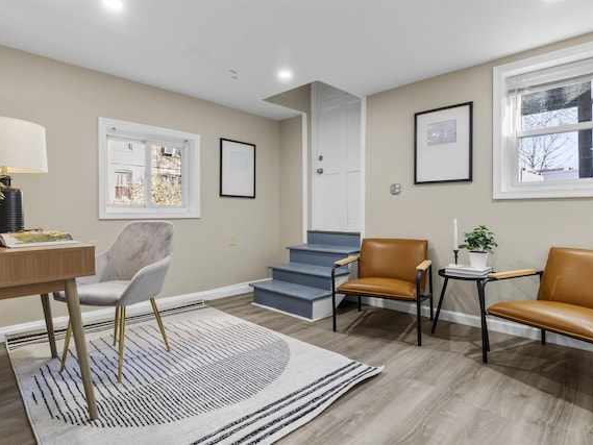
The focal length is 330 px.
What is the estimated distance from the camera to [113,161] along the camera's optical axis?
3.32m

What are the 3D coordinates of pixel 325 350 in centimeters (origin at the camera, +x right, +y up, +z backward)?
(21, -93, -238)

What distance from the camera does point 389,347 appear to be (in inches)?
97.4

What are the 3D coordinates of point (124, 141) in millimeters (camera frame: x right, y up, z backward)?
(-1771, 837, -3377)

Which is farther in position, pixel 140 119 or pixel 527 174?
pixel 140 119

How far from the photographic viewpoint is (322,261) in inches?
147

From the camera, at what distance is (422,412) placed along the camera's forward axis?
1656 millimetres

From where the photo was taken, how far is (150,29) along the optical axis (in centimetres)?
237

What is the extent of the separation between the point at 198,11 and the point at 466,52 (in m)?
2.11

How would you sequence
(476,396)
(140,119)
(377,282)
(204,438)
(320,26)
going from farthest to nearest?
(140,119), (377,282), (320,26), (476,396), (204,438)

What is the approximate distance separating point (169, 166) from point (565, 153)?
375 cm

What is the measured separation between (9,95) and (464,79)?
384 centimetres

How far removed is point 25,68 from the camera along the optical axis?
2.68 m

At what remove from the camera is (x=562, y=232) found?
250cm

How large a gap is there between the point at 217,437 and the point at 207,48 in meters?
2.67

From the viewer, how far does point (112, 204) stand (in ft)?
10.9

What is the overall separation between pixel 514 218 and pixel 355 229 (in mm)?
1663

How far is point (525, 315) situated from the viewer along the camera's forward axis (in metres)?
1.96

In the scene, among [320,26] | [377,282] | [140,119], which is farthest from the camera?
[140,119]

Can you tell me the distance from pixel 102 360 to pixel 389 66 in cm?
326

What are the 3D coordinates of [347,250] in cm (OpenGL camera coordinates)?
(57, -31, -365)

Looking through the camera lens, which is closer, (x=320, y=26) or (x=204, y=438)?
(x=204, y=438)

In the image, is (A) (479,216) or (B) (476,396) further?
(A) (479,216)
